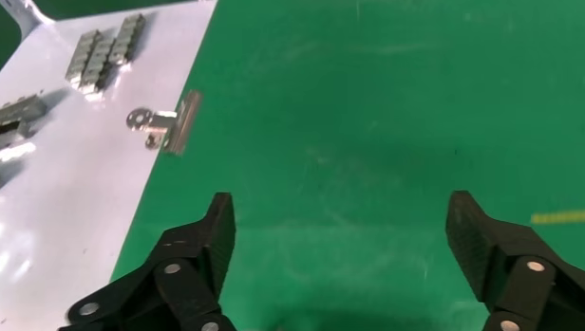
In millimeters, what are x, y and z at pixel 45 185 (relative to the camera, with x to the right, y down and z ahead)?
(-301, 25, 512)

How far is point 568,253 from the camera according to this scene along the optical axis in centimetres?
24.7

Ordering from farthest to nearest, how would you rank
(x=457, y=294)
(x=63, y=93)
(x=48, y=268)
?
(x=63, y=93) > (x=48, y=268) > (x=457, y=294)

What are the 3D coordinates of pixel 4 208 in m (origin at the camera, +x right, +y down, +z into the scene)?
(-0.349, 0.053, 0.512)

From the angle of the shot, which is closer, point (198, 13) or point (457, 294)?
point (457, 294)

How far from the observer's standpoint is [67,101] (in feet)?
1.947

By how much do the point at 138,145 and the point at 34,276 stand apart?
6.96 inches

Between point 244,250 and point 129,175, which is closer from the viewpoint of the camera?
point 244,250

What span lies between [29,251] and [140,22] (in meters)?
0.373

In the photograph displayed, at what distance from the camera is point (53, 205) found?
0.489 metres

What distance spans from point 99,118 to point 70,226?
15.9 cm

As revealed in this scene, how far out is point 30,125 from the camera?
1.927 ft

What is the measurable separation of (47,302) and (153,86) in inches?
11.44

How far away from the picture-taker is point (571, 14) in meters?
0.369

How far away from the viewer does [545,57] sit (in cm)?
34.9

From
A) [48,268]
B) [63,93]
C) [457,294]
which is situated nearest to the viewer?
[457,294]

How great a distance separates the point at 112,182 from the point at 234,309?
0.285 meters

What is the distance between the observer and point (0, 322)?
1.400ft

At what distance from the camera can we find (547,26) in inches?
14.52

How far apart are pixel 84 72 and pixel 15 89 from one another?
12.7cm

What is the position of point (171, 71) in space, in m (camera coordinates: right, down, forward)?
(-0.167, -0.130, 0.576)

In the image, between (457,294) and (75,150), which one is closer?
(457,294)

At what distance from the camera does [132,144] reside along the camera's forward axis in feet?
1.664
